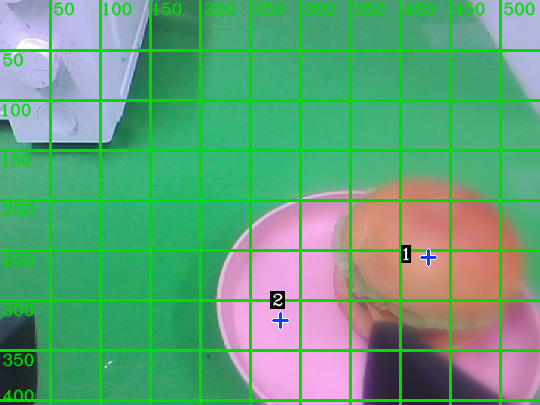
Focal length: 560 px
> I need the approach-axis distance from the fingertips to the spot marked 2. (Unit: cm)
24.5
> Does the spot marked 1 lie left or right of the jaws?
right
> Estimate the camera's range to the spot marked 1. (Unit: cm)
32.4
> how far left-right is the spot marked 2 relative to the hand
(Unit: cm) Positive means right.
5.7
